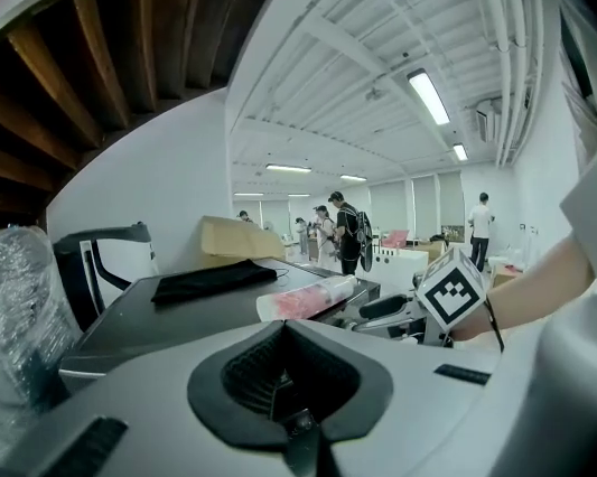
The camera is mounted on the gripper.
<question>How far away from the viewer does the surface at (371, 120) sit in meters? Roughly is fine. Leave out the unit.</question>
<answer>2.4</answer>
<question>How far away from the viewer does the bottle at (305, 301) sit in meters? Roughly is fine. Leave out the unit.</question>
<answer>0.3</answer>
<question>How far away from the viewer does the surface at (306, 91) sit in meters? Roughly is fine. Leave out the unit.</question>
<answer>1.7</answer>
